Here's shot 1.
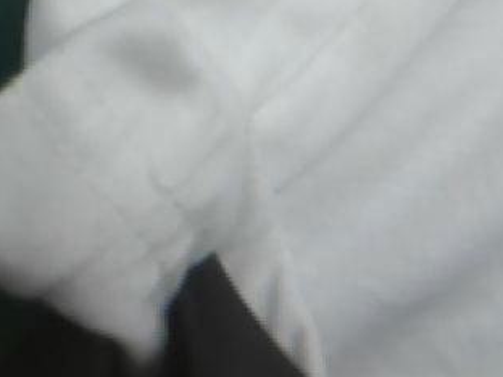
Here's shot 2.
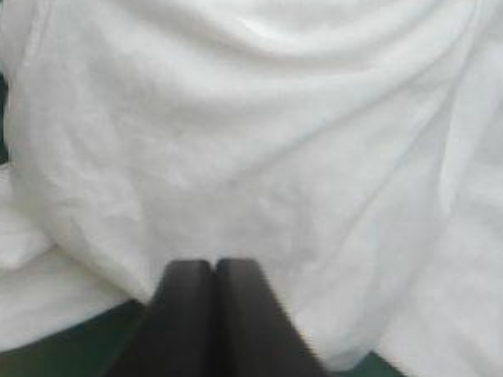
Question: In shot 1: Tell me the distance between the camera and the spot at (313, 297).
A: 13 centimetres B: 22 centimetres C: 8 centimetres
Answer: A

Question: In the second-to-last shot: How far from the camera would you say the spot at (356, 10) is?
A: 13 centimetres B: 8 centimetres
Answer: A

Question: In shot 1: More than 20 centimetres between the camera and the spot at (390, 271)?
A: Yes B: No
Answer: B

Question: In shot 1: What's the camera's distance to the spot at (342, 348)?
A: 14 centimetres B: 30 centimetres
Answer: A

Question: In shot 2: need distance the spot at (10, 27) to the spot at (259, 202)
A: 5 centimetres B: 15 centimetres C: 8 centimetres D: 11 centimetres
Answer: C

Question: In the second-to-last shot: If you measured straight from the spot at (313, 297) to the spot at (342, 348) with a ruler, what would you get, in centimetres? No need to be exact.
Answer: 1 centimetre

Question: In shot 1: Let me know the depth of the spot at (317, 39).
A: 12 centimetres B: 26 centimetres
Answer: A

